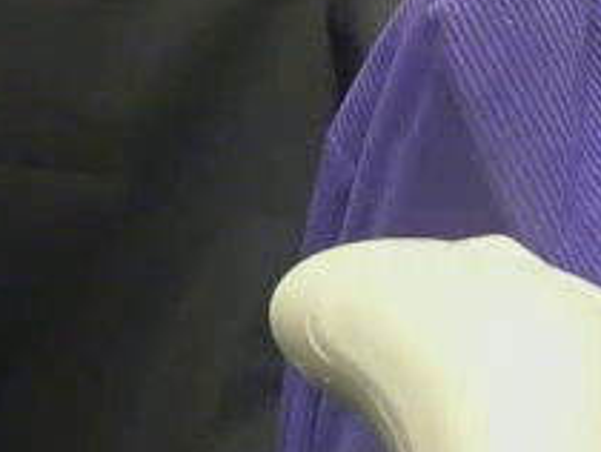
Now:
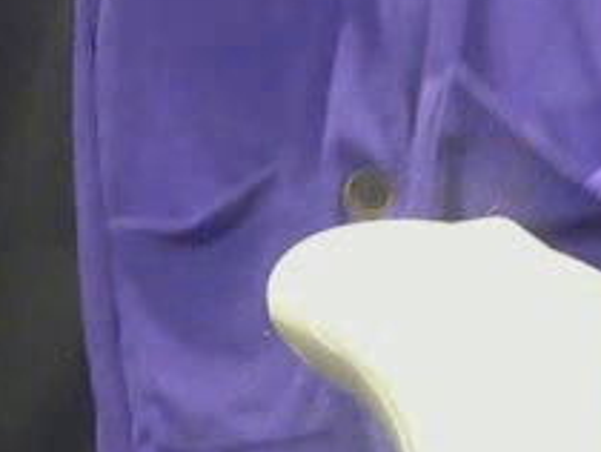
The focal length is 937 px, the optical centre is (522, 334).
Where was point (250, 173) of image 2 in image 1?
out of view
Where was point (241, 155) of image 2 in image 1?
out of view
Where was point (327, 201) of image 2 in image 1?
out of view
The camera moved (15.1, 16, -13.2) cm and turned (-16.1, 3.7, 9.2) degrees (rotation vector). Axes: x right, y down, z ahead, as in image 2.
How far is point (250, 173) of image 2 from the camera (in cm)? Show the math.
Same point in image 1: out of view, so can't triangulate
Estimated depth ≈ 42.4 cm
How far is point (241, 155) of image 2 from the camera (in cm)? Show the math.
Same point in image 1: out of view, so can't triangulate
Estimated depth ≈ 42.3 cm
